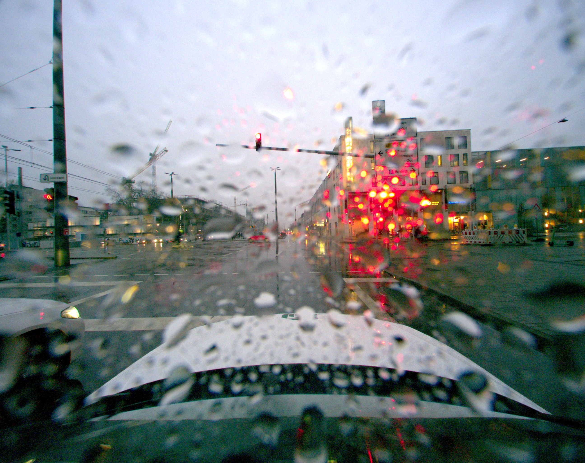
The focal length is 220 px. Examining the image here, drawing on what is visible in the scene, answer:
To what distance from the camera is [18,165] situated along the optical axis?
9298 millimetres

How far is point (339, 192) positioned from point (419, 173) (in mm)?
38595

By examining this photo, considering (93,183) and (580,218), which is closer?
(93,183)

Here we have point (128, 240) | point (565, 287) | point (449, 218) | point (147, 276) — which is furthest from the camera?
point (128, 240)

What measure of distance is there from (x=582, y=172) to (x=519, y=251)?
57852 millimetres

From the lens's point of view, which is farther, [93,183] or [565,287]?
[93,183]

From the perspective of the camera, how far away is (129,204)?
262 ft

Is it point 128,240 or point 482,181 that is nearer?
point 482,181

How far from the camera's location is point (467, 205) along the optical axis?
25.0 meters

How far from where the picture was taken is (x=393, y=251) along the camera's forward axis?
14.1 metres

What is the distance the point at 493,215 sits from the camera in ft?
55.3

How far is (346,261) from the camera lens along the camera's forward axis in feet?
148

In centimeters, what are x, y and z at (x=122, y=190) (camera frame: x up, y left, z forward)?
(1278, 5760, 7244)

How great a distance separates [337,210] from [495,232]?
36.6m

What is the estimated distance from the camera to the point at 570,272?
6.08m

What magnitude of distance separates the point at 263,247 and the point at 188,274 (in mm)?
25595

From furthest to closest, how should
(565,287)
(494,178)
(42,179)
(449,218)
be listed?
(494,178)
(449,218)
(42,179)
(565,287)

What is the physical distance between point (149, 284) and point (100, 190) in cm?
789

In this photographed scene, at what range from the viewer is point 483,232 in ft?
50.1

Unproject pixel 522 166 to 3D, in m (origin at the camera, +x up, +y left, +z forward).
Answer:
(13.63, -48.73, 47.19)

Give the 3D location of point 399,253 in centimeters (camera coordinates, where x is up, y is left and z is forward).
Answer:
(-132, -594, 1263)

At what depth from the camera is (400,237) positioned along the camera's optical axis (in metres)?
27.3

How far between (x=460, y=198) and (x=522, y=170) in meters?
14.5
